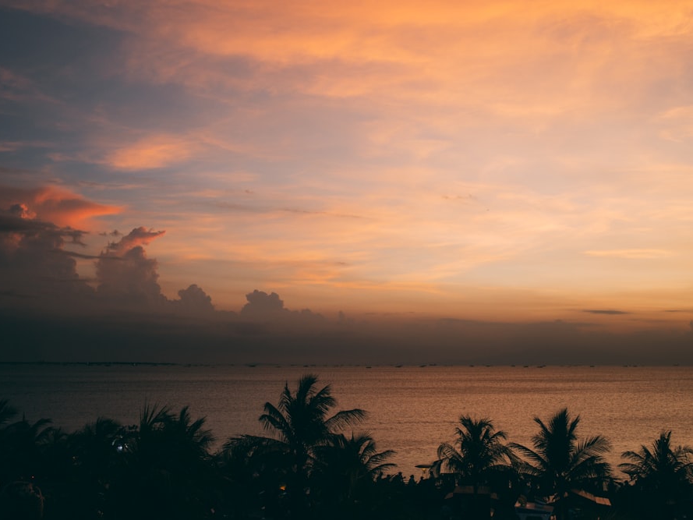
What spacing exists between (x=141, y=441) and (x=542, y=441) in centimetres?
2175

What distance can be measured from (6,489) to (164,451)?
8.98m

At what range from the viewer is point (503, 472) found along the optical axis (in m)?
35.4

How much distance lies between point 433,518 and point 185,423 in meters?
21.9

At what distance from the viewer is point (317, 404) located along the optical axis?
28.4 metres

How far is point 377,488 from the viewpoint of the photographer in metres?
21.0

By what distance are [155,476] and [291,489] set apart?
9.99 meters

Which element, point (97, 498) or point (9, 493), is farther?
point (97, 498)

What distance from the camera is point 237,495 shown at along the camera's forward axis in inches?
1160

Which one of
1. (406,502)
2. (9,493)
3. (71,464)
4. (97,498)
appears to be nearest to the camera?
(9,493)

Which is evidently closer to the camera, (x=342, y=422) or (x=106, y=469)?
(x=106, y=469)

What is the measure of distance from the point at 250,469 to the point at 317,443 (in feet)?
12.4

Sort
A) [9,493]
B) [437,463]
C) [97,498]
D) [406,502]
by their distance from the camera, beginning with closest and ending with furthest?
[9,493], [97,498], [406,502], [437,463]

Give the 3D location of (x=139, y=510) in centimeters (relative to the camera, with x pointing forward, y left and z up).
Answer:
(1837, 595, -719)

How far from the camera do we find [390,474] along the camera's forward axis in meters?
72.1

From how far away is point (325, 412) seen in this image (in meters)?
28.9

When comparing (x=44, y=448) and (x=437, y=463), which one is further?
(x=437, y=463)

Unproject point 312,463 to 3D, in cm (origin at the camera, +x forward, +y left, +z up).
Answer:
(2819, 151, -892)

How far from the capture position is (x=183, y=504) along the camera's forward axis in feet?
61.0

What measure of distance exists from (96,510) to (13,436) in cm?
663

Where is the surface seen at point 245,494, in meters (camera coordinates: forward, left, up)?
(29.53, 4.62, -10.80)

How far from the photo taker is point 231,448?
1105 inches

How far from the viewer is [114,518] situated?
18327 mm
